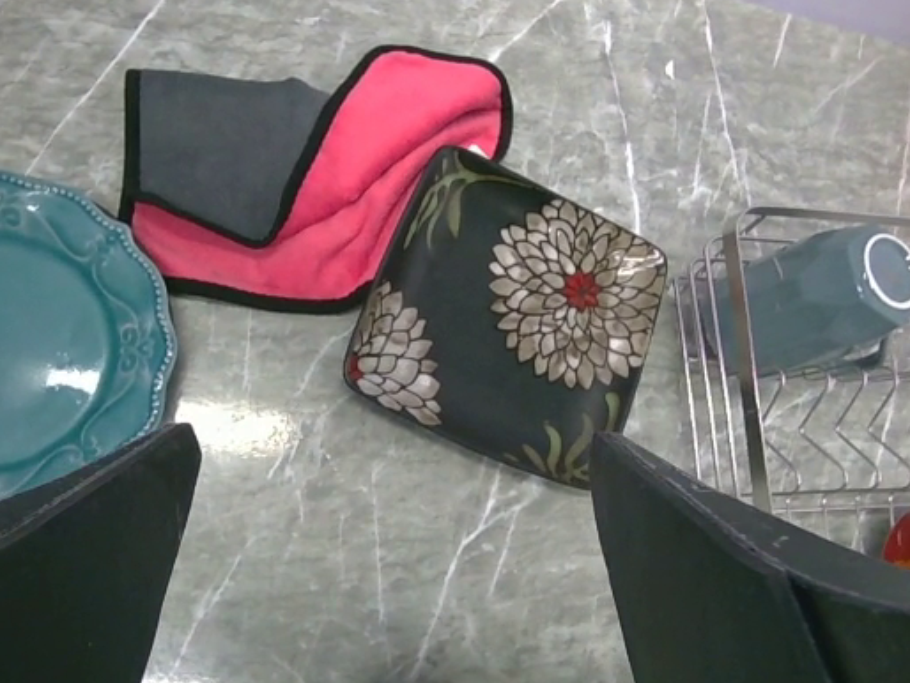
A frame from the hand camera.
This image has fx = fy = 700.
Question: Should the square flowered plate located at (x=505, y=326) go down or up in the frame in order to reach the red-pink cloth located at (x=411, y=101)?
Answer: up

Question: Hey, is the blue plate located at (x=18, y=347) off to the right of your fingertips? Return a boolean.
Answer: False

Question: Left or right: which lateral move takes the gripper away from the square flowered plate located at (x=505, y=326)?
Answer: left

